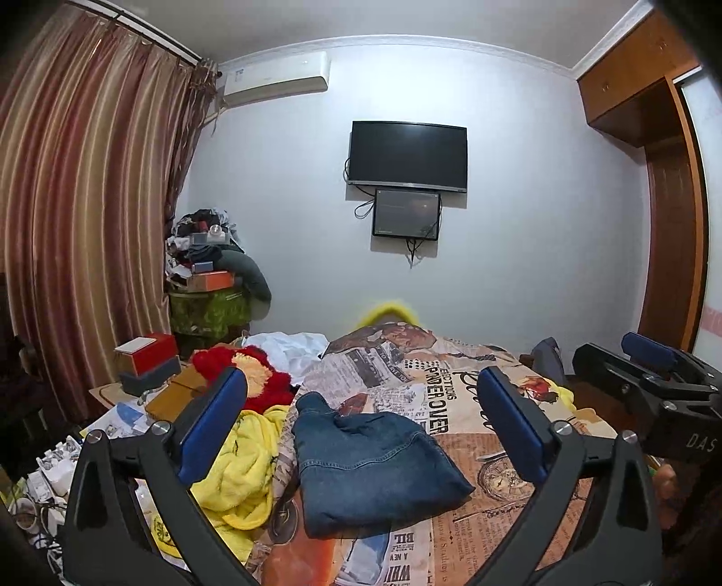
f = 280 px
Now find how far point [483, 507] is from point [292, 61]. Measure in m.
2.43
Range to point [177, 170] in m?
1.63
which is nearer, point [483, 507] or point [525, 292]
point [483, 507]
Distance of point [422, 433] from the lens in m?
0.43
